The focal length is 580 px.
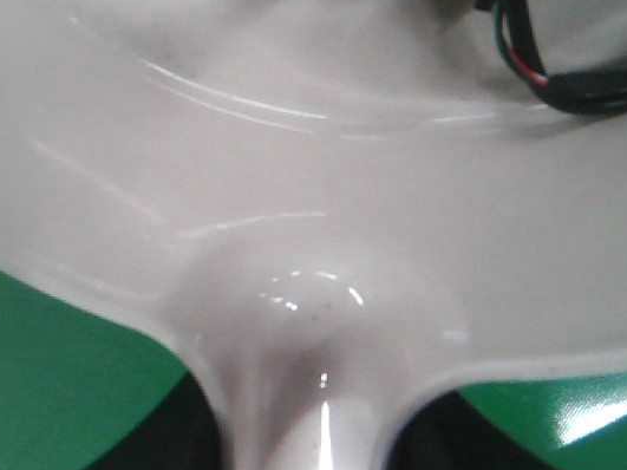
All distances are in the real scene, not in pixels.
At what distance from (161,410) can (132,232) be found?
0.114 feet

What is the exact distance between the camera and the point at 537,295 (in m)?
0.094

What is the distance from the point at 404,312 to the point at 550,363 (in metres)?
0.024

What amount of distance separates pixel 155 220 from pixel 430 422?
61 mm

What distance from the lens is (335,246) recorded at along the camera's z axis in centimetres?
10.9

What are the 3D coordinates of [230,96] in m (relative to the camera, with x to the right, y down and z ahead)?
(-0.018, -0.031, 0.129)

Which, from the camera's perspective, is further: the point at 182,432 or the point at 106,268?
the point at 106,268

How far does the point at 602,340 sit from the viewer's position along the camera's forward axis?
0.092 m

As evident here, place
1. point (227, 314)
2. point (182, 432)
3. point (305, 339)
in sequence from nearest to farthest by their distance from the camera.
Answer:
point (182, 432) < point (227, 314) < point (305, 339)

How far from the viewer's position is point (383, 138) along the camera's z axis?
0.420ft

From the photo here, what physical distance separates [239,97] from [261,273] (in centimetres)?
4.5

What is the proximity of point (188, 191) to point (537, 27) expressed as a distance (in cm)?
7.4

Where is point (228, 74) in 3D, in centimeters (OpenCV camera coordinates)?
(-1.9, -3.5, 12.8)

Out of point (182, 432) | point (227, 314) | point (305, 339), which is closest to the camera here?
point (182, 432)

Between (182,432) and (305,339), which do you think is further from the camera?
(305,339)

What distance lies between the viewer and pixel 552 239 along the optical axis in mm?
102

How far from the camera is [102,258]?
105 millimetres

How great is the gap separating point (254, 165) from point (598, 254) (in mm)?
68

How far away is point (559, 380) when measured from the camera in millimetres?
190

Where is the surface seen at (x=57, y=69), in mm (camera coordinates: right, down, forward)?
(-52, -33, 118)

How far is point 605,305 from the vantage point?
0.099 m

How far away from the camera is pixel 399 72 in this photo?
4.85 inches

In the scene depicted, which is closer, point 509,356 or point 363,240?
point 509,356
